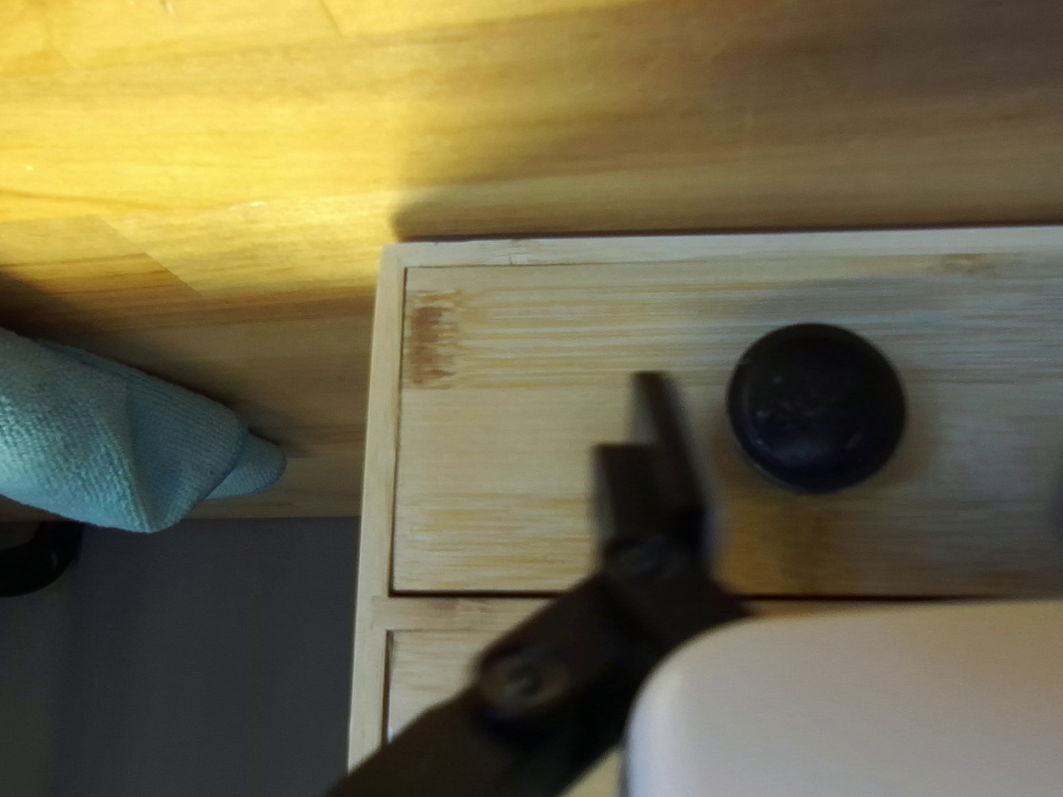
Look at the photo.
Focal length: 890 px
* **gripper opening for the drawer knob at (813, 407):** 30 millimeters
